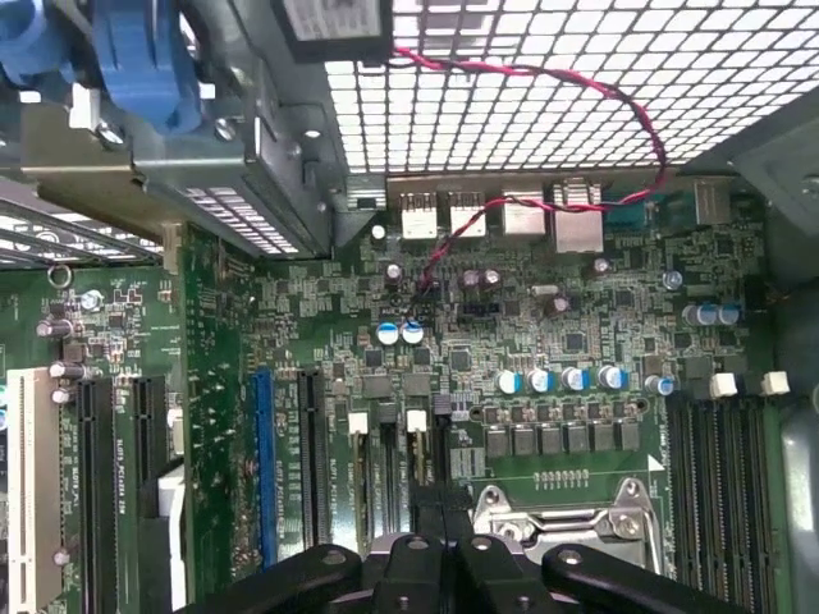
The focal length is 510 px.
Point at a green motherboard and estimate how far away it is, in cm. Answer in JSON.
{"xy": [655, 479], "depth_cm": 20.0}
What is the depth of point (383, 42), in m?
0.070
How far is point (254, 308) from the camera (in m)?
0.191
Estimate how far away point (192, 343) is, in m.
0.129
